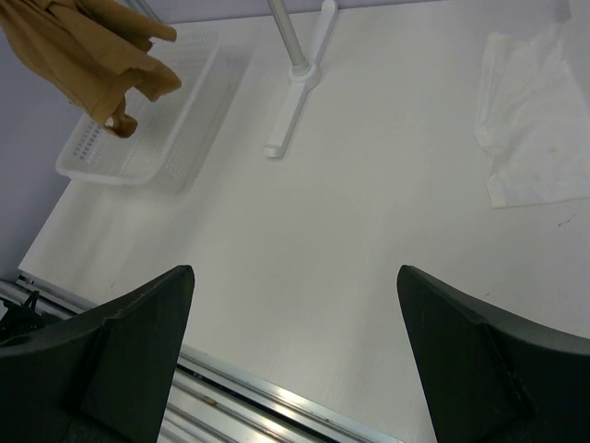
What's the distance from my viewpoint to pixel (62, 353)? Approximately 6.8 cm.
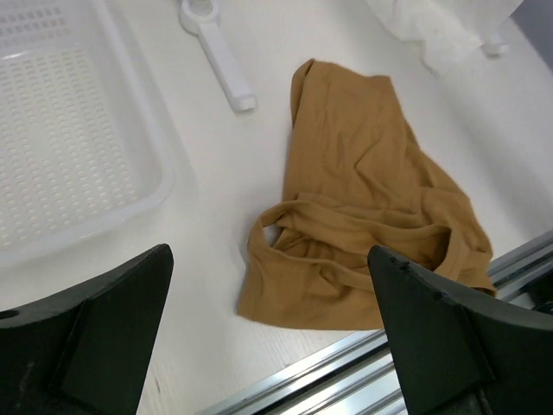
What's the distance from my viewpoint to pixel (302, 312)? Approximately 40.1 cm.
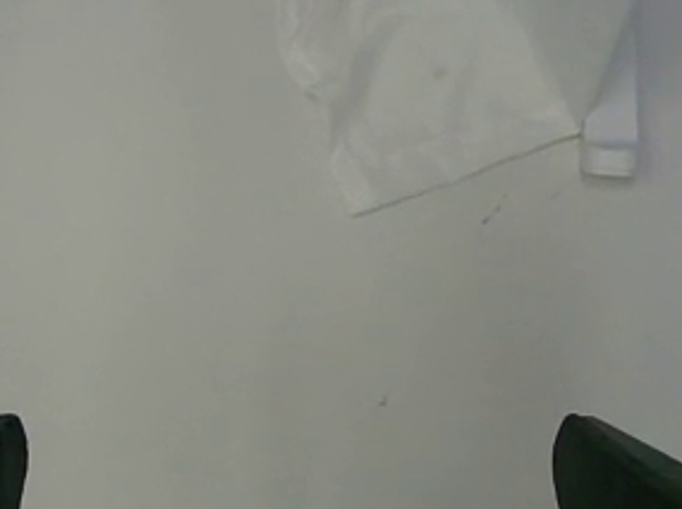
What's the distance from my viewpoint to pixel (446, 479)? Approximately 47.1 cm.
